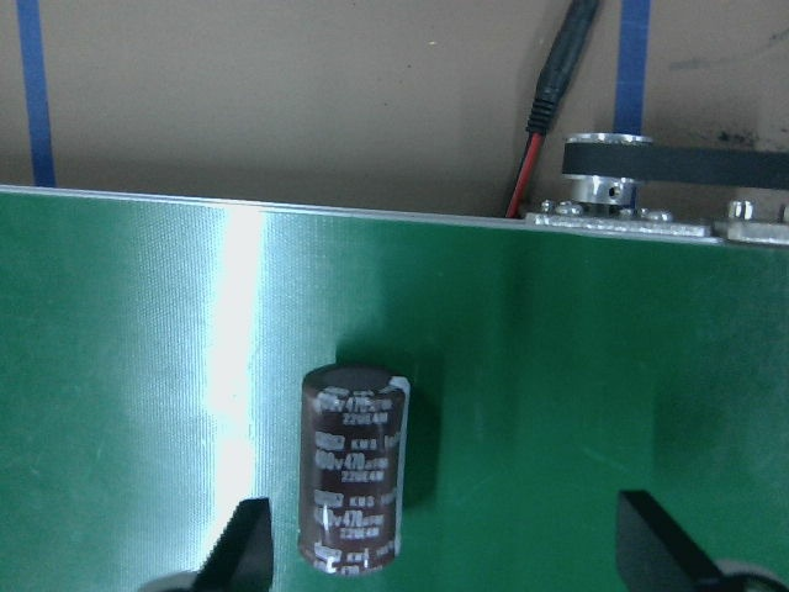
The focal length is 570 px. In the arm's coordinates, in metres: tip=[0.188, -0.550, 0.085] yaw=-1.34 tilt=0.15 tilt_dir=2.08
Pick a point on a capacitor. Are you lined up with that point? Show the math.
Capacitor: at (354, 466)
Spot straight below the gripper: (445, 477)
Offset right in the picture ≈ -0.022 m
Offset up in the picture ≈ 0.014 m
Picture right, in the arm's axes = (cos(yaw), sin(yaw)) = (cos(-1.34), sin(-1.34)) = (0.229, -0.973)
Picture up, in the arm's axes = (-sin(yaw), cos(yaw)) = (0.973, 0.229)
Move = offset right × picture right + offset up × picture up = -0.022 × (0.229, -0.973) + 0.014 × (0.973, 0.229) = (0.009, 0.025) m
Goal = tip + move = (0.188, -0.550) + (0.009, 0.025) = (0.197, -0.525) m
Distance to move = √(0.009² + 0.025²) = 0.027 m
Lined up (within 0.02 m)? 0.027 ≥ 0.02, so no
